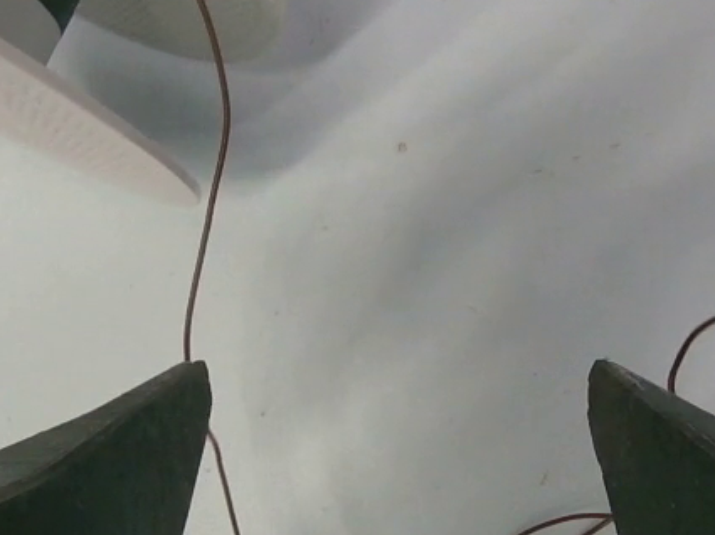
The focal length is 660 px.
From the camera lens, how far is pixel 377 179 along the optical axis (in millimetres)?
279

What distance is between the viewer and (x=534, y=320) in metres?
0.253

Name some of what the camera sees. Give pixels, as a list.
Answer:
- cable (212,197)

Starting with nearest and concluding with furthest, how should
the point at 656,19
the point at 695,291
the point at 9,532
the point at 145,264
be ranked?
the point at 9,532 < the point at 695,291 < the point at 656,19 < the point at 145,264

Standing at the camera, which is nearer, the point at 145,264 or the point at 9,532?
the point at 9,532

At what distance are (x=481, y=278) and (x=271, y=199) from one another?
97 millimetres

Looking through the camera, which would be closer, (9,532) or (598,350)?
(9,532)

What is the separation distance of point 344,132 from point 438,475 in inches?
5.83

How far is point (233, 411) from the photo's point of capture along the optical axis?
0.277 metres

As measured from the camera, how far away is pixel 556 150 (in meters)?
0.263

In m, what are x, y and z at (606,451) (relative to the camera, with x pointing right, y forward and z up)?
(0.052, 0.132, -0.038)

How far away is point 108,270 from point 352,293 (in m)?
0.114

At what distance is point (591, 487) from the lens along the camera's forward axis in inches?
9.35

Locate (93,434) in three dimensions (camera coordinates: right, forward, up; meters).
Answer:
(-0.040, 0.100, -0.025)

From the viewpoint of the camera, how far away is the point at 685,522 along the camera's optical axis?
3.69 inches

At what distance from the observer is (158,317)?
0.293 meters

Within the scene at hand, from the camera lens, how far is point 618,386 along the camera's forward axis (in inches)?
4.88

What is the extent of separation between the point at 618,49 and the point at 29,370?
0.291 m
